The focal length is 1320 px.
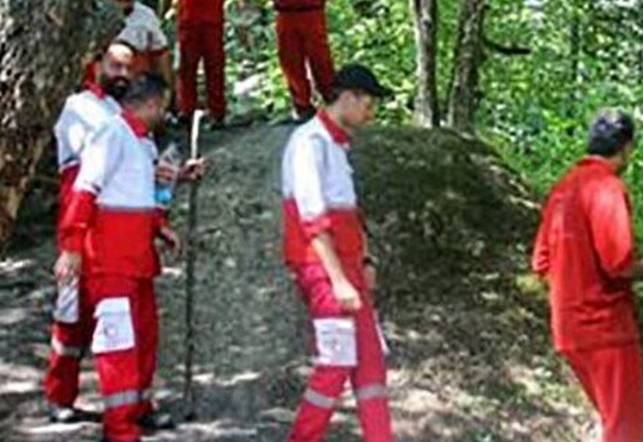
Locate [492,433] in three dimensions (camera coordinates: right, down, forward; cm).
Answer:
(107, 133, 830)

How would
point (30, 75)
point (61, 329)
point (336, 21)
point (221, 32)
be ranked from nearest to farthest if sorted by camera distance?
1. point (30, 75)
2. point (61, 329)
3. point (221, 32)
4. point (336, 21)

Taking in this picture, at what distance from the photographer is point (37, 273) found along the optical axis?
33.1 ft

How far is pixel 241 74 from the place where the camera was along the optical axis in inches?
827

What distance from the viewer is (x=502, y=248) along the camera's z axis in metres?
10.3

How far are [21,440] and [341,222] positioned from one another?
2.19 meters

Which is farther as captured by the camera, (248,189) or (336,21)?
(336,21)

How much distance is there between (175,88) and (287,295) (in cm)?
385

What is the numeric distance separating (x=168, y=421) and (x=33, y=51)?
2560 mm

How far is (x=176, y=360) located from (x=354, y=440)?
1.58 metres

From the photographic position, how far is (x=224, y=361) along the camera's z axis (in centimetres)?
881

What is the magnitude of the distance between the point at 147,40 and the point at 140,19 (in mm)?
190

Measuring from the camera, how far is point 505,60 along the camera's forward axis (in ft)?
68.2

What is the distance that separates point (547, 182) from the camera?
1484 cm

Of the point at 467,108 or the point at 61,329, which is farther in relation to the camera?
the point at 467,108

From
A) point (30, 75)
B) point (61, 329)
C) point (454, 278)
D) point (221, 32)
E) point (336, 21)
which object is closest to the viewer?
point (30, 75)

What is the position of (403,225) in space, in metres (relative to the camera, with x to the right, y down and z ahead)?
(0.64, 0.03, 10.29)

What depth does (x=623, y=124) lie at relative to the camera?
6.31 m

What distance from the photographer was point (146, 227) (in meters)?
6.84

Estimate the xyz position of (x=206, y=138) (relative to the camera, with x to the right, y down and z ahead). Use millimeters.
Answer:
(-1052, -761, 12210)

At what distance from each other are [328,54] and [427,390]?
4012mm

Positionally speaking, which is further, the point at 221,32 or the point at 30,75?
the point at 221,32

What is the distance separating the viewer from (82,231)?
21.8 feet
